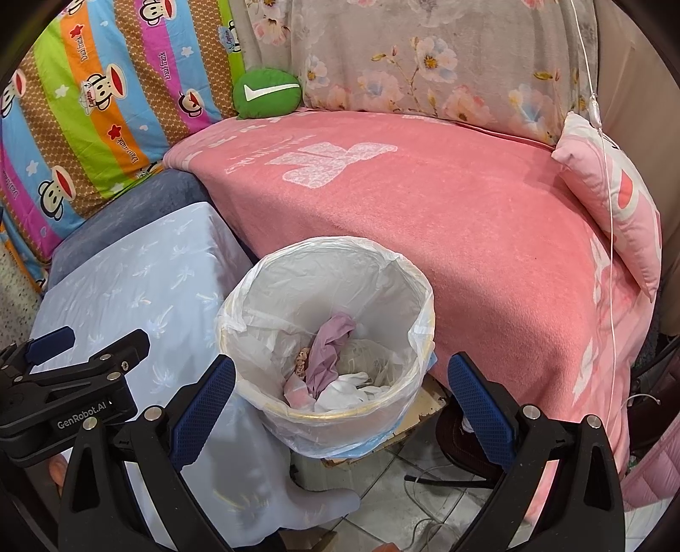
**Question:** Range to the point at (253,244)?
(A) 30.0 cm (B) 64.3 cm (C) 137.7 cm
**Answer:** B

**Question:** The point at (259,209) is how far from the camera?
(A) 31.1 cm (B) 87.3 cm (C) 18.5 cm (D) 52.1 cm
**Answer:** D

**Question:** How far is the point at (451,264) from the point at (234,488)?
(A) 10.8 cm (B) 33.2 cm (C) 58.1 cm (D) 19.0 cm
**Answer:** B

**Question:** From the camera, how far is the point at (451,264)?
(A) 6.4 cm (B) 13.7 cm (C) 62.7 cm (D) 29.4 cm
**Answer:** D

